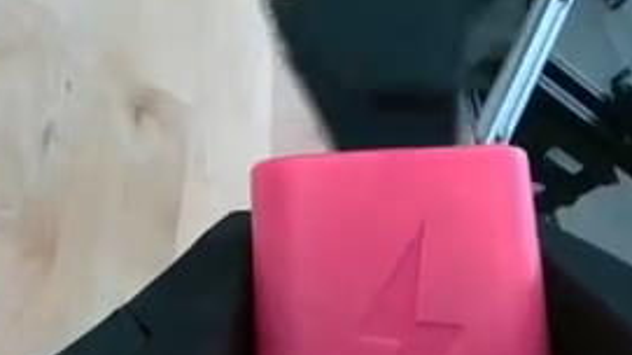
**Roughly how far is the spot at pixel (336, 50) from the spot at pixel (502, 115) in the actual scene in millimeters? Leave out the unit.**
457

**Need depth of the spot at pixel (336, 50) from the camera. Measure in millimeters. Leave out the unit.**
94

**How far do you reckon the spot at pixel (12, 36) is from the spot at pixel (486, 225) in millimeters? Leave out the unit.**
257

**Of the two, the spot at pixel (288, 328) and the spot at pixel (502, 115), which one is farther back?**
spot at pixel (502, 115)

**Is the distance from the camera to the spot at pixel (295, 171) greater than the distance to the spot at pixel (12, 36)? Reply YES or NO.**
NO

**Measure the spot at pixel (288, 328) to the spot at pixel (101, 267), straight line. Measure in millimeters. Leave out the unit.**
202

